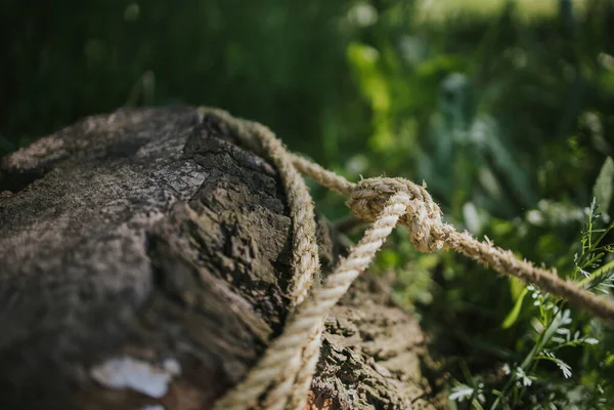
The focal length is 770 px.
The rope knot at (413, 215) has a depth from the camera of 37.7 centimetres.
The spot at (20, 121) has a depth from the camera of 58.6 centimetres.
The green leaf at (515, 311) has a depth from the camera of 43.9 centimetres.
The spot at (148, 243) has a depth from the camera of 32.9 centimetres.
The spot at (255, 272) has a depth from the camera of 34.8 centimetres.
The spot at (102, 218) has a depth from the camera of 34.3 centimetres.
